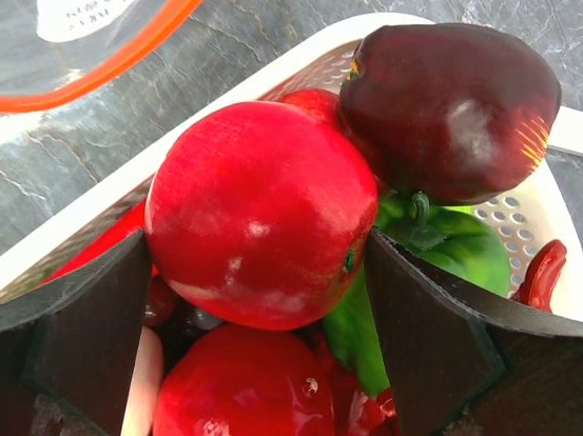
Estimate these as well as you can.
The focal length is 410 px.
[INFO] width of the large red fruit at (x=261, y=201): 0.072 meters
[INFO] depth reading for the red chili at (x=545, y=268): 0.191 meters
